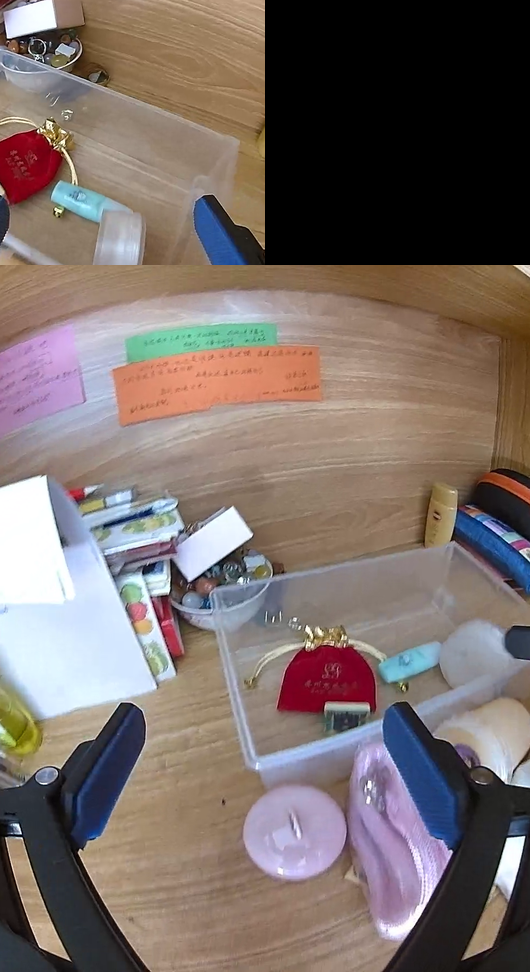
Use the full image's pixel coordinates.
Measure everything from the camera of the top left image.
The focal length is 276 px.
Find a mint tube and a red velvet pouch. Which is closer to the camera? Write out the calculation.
Mint tube: at (80, 199), depth ≈ 23.0 cm
Red velvet pouch: at (24, 164), depth ≈ 26.1 cm
Comparison: 23.0 < 26.1
Answer: mint tube
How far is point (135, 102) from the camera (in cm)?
24.2
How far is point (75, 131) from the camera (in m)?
0.30
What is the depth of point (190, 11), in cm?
28.4
